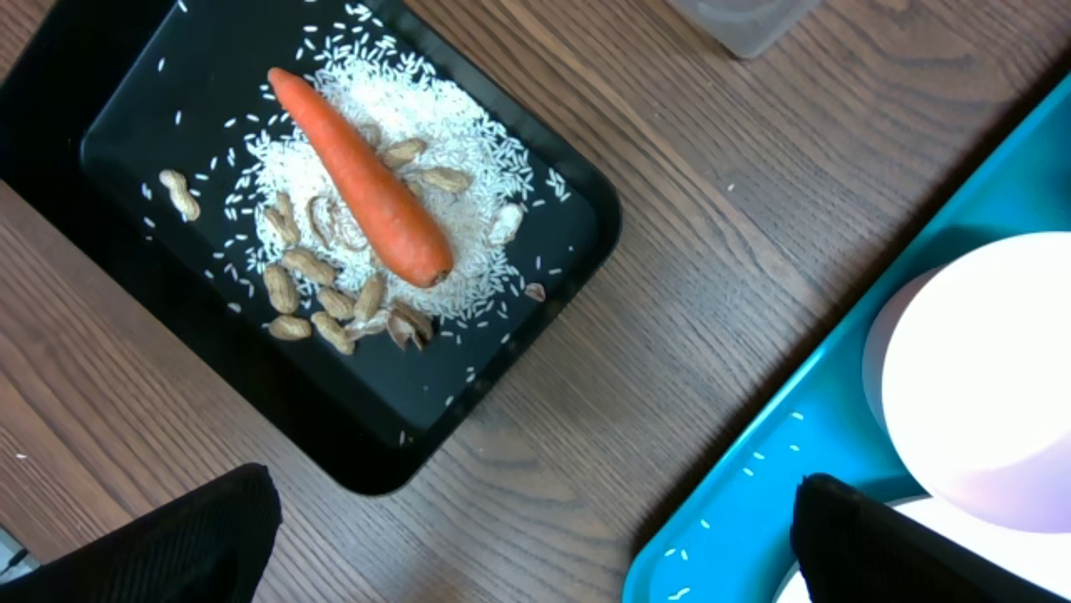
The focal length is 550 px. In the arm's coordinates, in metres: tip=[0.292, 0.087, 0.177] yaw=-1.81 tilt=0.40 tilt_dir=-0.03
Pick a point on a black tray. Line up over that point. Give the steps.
Black tray: at (91, 103)
Spot straight below the gripper: (567, 346)
Offset right in the picture ≈ -0.256 m
Offset up in the picture ≈ 0.127 m
Picture right, in the arm's axes = (cos(yaw), sin(yaw)) = (cos(-1.81), sin(-1.81)) = (-0.237, -0.972)
Picture up, in the arm's axes = (-sin(yaw), cos(yaw)) = (0.972, -0.237)
Move = offset right × picture right + offset up × picture up = -0.256 × (-0.237, -0.972) + 0.127 × (0.972, -0.237) = (0.184, 0.219) m
New position = tip + move = (0.292, 0.087) + (0.184, 0.219) = (0.476, 0.306) m
Distance to move = √(0.184² + 0.219²) = 0.286 m
Lined up before moving (within 0.02 m)? 0.286 ≥ 0.02, so no
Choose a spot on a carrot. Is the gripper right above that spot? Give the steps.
Carrot: at (407, 240)
Spot straight below the gripper: (567, 346)
Offset right in the picture ≈ -0.070 m
Offset up in the picture ≈ 0.052 m
Picture right, in the arm's axes = (cos(yaw), sin(yaw)) = (cos(-1.81), sin(-1.81)) = (-0.237, -0.972)
Picture up, in the arm's axes = (-sin(yaw), cos(yaw)) = (0.972, -0.237)
Move = offset right × picture right + offset up × picture up = -0.070 × (-0.237, -0.972) + 0.052 × (0.972, -0.237) = (0.067, 0.056) m
New position = tip + move = (0.292, 0.087) + (0.067, 0.056) = (0.359, 0.143) m
Distance to move = √(0.067² + 0.056²) = 0.087 m
Lined up (within 0.02 m)? 0.087 ≥ 0.02, so no
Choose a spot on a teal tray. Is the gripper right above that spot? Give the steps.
Teal tray: at (715, 558)
Spot straight below the gripper: (567, 346)
Offset right in the picture ≈ 0.077 m
Offset up in the picture ≈ -0.107 m
Picture right, in the arm's axes = (cos(yaw), sin(yaw)) = (cos(-1.81), sin(-1.81)) = (-0.237, -0.972)
Picture up, in the arm's axes = (-sin(yaw), cos(yaw)) = (0.972, -0.237)
Move = offset right × picture right + offset up × picture up = 0.077 × (-0.237, -0.972) + (-0.107) × (0.972, -0.237) = (-0.122, -0.049) m
New position = tip + move = (0.292, 0.087) + (-0.122, -0.049) = (0.170, 0.038) m
Distance to move = √((-0.122)² + (-0.049)²) = 0.131 m
Lined up (within 0.02 m)? 0.131 ≥ 0.02, so no
